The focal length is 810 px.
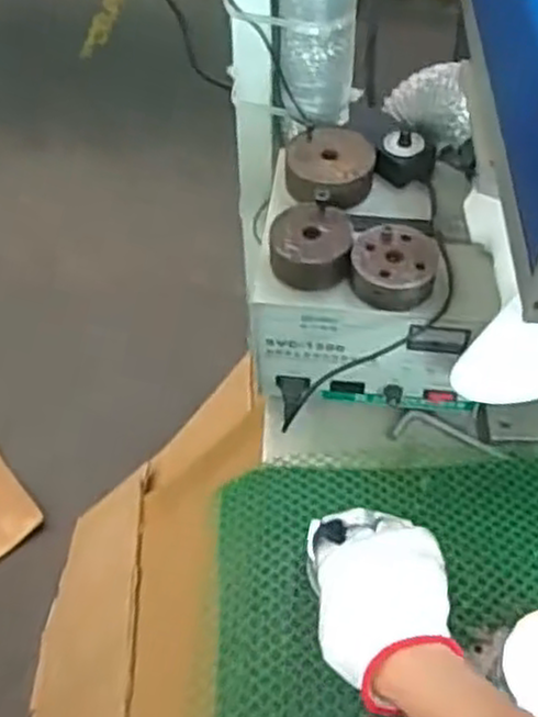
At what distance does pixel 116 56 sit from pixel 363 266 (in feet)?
6.547

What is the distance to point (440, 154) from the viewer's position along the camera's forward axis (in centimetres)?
76.8

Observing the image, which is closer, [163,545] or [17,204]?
[163,545]

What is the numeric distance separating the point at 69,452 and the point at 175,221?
0.551 m

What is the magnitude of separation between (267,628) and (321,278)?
27.8 centimetres

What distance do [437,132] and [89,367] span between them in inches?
47.47

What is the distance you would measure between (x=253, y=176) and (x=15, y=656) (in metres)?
0.944

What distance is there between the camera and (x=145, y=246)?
1819 millimetres

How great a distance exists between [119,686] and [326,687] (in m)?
0.550

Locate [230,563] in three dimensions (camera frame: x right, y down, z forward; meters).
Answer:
(-0.031, 0.166, 0.676)

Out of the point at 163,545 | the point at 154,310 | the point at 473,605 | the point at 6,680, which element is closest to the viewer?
the point at 473,605

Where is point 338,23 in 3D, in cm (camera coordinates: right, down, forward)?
(6.4, -30.9, 72.6)

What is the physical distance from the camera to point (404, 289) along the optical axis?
64.6 centimetres

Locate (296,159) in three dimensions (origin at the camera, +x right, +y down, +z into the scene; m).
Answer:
(0.026, -0.184, 0.740)

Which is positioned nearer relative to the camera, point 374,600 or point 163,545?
point 374,600

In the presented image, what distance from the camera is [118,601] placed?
1184mm

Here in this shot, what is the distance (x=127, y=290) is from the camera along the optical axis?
1823mm

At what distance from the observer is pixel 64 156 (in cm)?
200.7

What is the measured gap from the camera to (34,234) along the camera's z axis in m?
1.878

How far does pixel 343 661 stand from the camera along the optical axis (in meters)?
0.516

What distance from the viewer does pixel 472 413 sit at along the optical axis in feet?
2.503

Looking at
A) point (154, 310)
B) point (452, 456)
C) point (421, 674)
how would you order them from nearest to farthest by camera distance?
1. point (421, 674)
2. point (452, 456)
3. point (154, 310)
